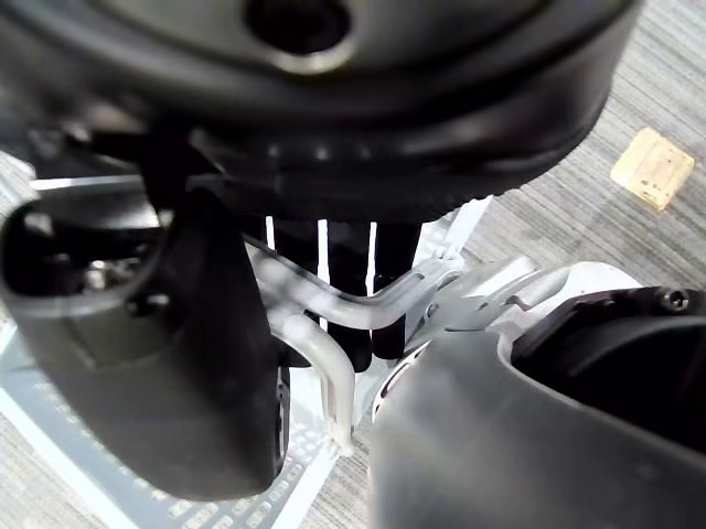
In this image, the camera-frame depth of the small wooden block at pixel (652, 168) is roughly 58.3cm.
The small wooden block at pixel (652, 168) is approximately 11.4cm in width.
